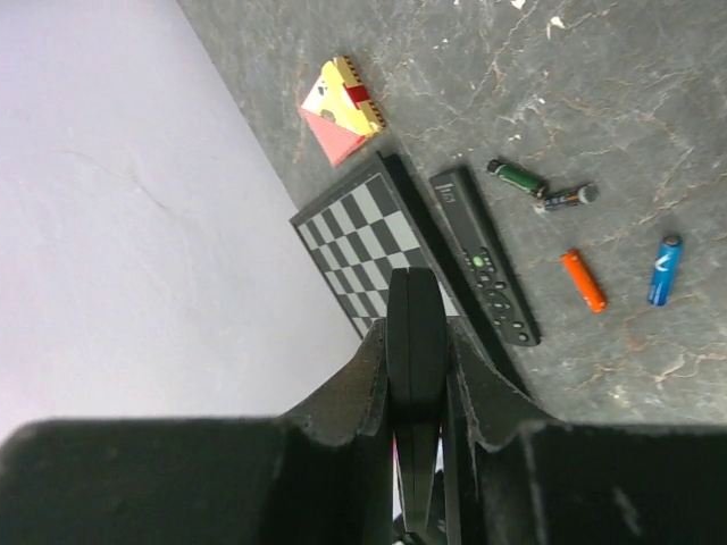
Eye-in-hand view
So is the chequerboard near (356, 227) left of the fingers, or right of them?

Left

If we only count the gripper's forward direction, how far is the orange battery near (593, 295) from the fingertips?

4.1 inches

I need the approach-axis distance from the fingertips to the green battery near (503, 170).

6.6 inches

Estimate the left/right move needed to align the gripper with the green battery near (503, 170).

Right by 2.0 inches

I need the distance from the fingertips to the remote control near (493, 281).

9.3 inches

Which way is the orange battery near (593, 295) from the gripper, left or right?

Right

